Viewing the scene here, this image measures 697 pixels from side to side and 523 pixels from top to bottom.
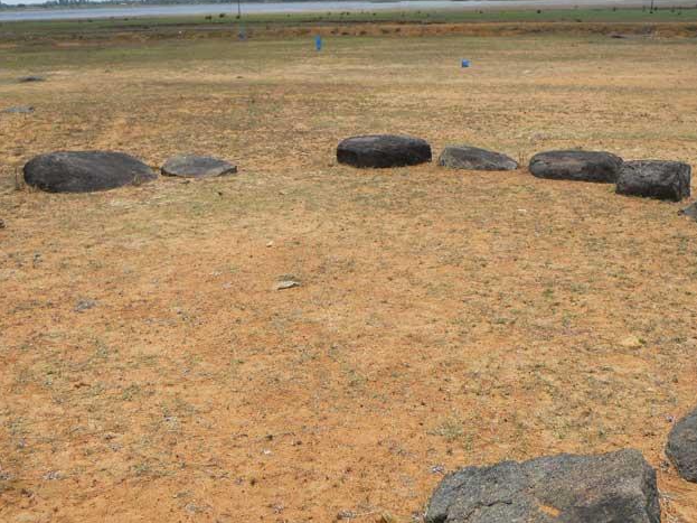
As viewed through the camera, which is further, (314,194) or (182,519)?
(314,194)

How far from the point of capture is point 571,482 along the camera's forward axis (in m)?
4.63

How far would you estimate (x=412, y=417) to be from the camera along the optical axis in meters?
5.94

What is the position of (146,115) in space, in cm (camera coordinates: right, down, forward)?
(-531, -380, 2014)

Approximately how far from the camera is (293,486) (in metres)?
5.17

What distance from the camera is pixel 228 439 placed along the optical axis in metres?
5.72

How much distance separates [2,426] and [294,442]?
2.35 metres

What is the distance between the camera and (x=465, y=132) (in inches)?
695

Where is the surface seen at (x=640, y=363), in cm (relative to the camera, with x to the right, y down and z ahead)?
(260, 91, 664)

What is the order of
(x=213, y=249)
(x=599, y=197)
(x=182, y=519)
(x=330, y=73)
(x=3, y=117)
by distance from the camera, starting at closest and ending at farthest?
(x=182, y=519)
(x=213, y=249)
(x=599, y=197)
(x=3, y=117)
(x=330, y=73)

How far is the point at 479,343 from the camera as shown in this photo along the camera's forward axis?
7.12 meters

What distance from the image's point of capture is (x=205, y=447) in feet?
18.4

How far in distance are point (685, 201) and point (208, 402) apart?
8.60 m

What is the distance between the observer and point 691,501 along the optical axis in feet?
15.6

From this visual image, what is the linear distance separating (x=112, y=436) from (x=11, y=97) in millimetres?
22134

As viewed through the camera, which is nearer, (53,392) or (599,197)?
(53,392)

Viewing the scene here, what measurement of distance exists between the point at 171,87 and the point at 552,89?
12.9m

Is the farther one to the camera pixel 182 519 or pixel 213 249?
pixel 213 249

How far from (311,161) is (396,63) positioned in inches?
853

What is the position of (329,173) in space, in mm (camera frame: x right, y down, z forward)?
(-350, -1631, 14122)

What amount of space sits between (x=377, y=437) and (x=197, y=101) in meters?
18.8

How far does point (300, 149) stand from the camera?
1615 cm

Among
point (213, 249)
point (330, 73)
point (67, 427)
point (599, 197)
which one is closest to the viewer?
point (67, 427)
